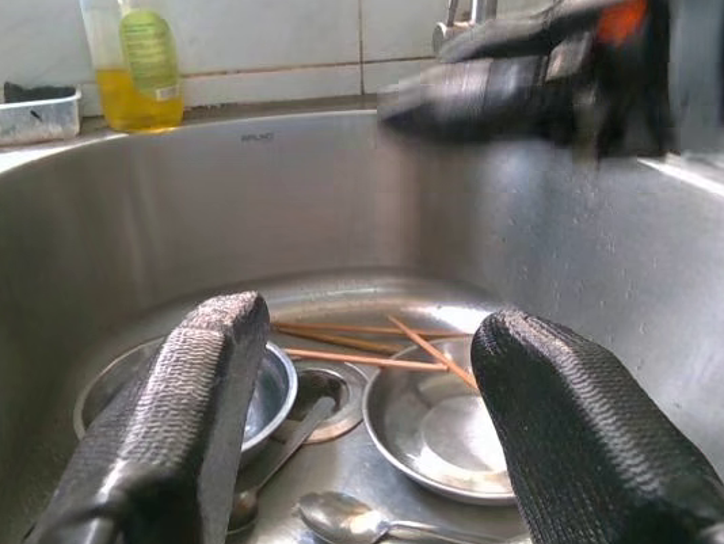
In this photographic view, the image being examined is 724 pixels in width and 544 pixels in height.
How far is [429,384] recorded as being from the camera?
45.0 centimetres

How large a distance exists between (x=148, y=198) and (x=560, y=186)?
1.126 feet

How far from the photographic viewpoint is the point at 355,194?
1.755ft

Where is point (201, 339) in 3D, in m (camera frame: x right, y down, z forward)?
(-0.022, 0.009, 0.075)

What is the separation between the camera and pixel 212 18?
494mm

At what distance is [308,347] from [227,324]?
0.442 m

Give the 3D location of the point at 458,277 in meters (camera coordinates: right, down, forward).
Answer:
(0.092, 0.005, 0.534)

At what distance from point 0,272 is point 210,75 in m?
0.268

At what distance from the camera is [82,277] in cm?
43.3

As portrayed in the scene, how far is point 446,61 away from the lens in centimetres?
19.4

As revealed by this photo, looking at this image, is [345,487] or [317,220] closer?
[345,487]

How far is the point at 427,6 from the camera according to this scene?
544 millimetres

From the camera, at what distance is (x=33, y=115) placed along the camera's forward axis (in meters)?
0.417

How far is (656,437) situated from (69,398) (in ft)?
1.404

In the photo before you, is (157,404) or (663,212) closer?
(157,404)

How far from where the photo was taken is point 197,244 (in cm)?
51.4

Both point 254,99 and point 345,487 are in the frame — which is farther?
point 254,99

